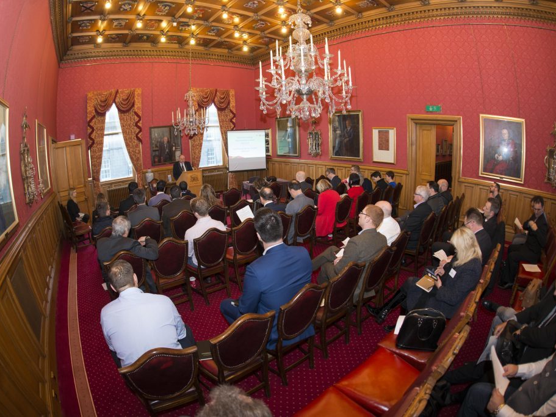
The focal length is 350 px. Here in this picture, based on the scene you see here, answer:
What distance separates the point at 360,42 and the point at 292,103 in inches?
192

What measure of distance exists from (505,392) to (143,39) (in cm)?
1152

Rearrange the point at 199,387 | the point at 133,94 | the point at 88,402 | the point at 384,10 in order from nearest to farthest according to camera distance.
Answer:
the point at 199,387 → the point at 88,402 → the point at 384,10 → the point at 133,94

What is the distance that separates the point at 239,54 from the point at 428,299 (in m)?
11.9

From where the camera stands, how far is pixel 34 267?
3916mm

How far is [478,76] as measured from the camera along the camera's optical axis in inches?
297

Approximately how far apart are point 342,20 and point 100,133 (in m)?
7.74

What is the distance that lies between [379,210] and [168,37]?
9.28 metres

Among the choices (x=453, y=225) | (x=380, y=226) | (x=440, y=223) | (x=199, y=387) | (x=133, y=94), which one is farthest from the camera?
(x=133, y=94)

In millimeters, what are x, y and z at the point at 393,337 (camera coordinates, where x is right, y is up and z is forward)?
(937, -1049, 2911)

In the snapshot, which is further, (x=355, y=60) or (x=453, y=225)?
(x=355, y=60)

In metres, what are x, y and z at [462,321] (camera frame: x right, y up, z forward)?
(1.17, -0.71, 2.27)

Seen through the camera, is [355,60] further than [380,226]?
Yes

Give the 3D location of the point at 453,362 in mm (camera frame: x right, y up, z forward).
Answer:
(1707, -1502, 3495)

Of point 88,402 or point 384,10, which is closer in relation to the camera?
point 88,402

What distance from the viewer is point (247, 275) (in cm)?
274

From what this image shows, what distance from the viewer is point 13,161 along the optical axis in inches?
147

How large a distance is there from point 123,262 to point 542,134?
24.3ft

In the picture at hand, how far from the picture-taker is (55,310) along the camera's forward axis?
4.58m

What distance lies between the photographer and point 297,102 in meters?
11.5

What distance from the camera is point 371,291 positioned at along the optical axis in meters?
3.92

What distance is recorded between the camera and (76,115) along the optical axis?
10.2m

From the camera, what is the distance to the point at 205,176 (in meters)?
12.7
